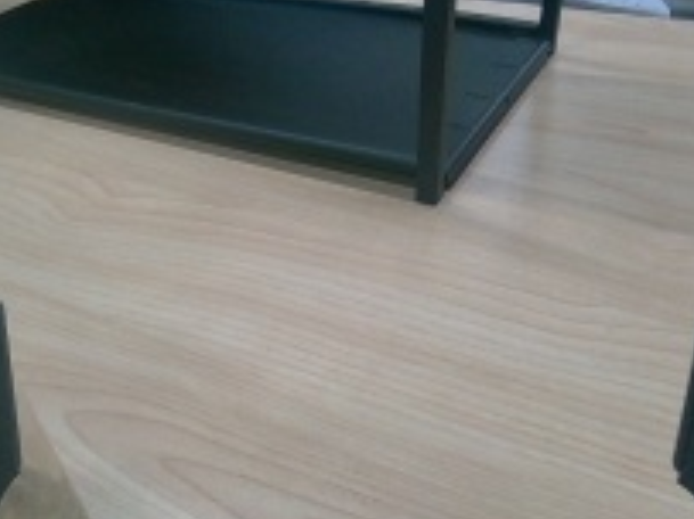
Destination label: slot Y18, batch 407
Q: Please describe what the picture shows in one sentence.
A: The picture shows the lower part of a dark, framed structure with a flat base standing on a pale wood-grain surface, with dark gripper fingers partly visible at the left and right edges.
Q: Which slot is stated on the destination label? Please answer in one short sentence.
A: The stated slot is Y18.
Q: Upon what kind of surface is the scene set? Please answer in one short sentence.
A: The scene is set on a light surface with a wood-grain pattern.
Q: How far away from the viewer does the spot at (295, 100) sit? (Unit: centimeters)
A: 44.8
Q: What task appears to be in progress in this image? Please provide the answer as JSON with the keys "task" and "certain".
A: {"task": "unclear; the gripper is open and is not holding anything in view", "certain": false}
